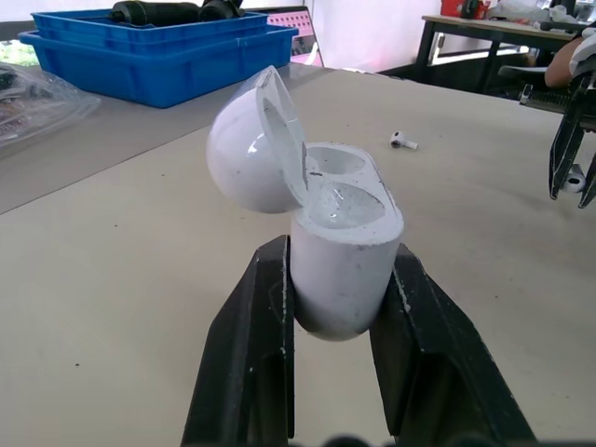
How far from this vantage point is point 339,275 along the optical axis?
0.209ft

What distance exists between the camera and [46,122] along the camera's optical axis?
1.098ft

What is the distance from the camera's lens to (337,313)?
6.9 centimetres

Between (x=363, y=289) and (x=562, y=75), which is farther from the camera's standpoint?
(x=562, y=75)

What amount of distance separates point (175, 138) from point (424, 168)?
0.777ft

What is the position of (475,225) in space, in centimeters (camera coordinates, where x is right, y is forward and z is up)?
(12.3, 25.7, -0.1)

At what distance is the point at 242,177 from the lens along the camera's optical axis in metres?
0.059

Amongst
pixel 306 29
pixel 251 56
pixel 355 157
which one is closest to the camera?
pixel 355 157

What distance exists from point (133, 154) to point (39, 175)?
7.2 centimetres

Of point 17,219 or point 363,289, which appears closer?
point 363,289

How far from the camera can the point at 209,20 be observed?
52.6cm

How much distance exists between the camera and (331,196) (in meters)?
0.071

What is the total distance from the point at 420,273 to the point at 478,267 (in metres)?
0.167

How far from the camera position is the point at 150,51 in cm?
39.8

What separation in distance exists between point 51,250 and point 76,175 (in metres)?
0.099

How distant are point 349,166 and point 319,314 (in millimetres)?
38

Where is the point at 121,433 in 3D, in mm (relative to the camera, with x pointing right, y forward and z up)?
(-63, 128, -74)

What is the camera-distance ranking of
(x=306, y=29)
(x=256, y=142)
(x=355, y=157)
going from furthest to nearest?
(x=306, y=29)
(x=355, y=157)
(x=256, y=142)

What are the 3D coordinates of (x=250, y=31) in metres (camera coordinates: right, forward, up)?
(-0.073, 0.548, 0.290)

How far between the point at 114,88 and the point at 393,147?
334 millimetres

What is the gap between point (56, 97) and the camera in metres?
0.360

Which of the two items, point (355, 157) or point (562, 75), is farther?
point (562, 75)

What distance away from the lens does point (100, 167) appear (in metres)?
0.296
